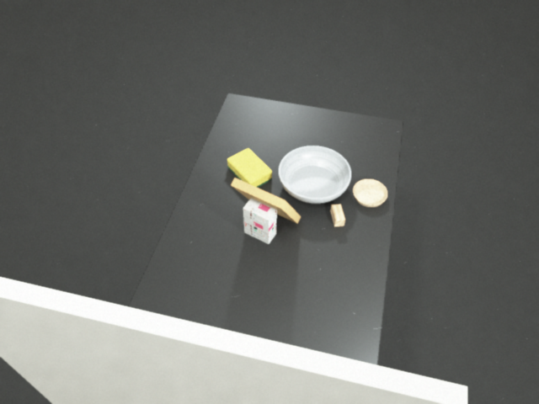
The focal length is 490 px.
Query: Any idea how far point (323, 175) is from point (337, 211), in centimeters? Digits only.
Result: 14.1
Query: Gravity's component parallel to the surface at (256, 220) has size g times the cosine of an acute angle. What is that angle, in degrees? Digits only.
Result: 0
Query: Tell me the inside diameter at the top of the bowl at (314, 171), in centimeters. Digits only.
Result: 17.6
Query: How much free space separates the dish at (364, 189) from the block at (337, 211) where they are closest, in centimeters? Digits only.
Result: 5.1
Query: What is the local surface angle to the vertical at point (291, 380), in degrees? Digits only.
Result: 0
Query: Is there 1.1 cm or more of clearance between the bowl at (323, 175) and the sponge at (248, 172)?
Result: yes
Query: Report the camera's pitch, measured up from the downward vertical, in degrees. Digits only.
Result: 39
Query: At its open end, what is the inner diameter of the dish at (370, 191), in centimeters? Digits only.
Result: 8.4
